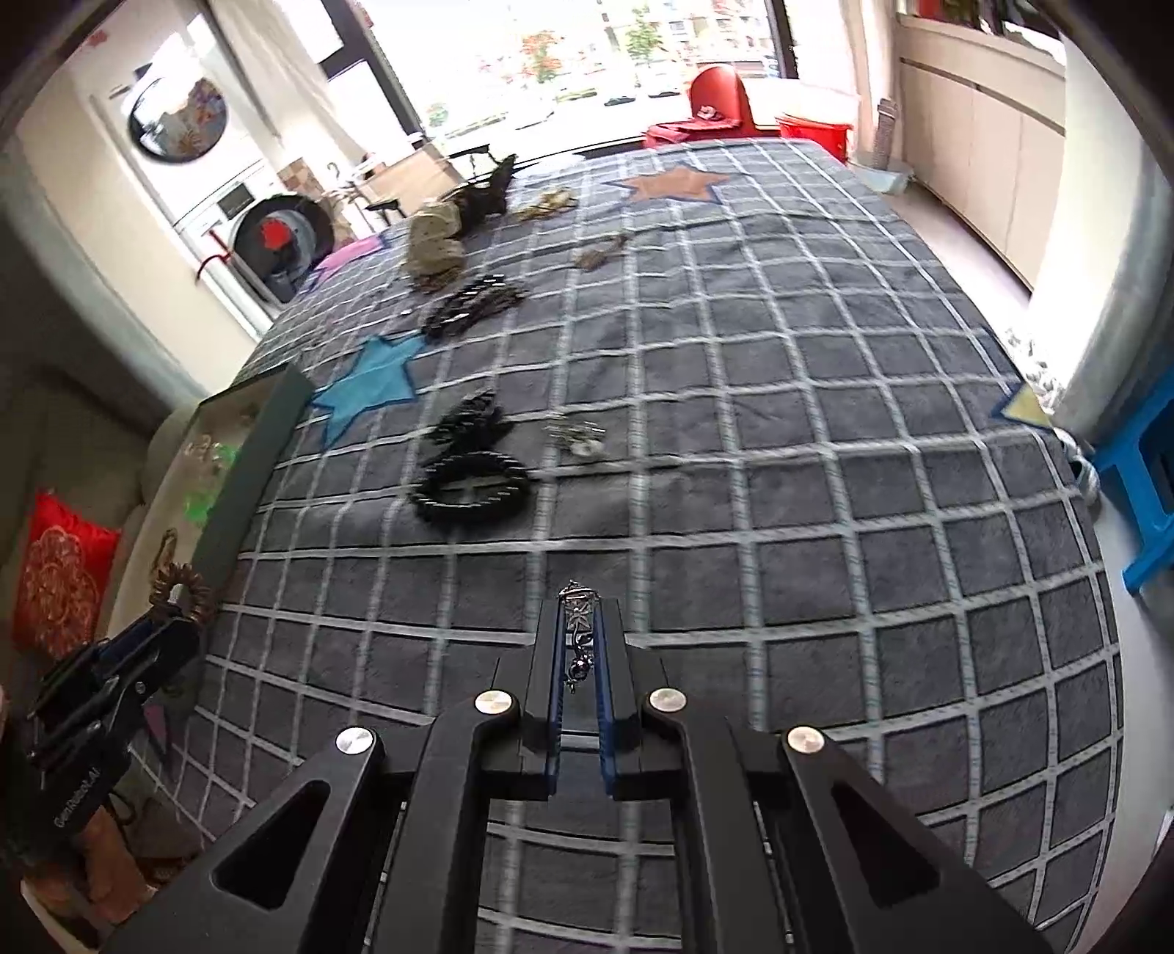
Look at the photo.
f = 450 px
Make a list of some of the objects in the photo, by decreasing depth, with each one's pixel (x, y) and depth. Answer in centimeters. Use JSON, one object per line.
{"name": "beige hair scrunchie", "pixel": [432, 249], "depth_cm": 36.3}
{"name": "black hair tie", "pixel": [480, 299], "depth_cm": 30.7}
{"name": "black braided bracelet", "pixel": [505, 500], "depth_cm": 20.4}

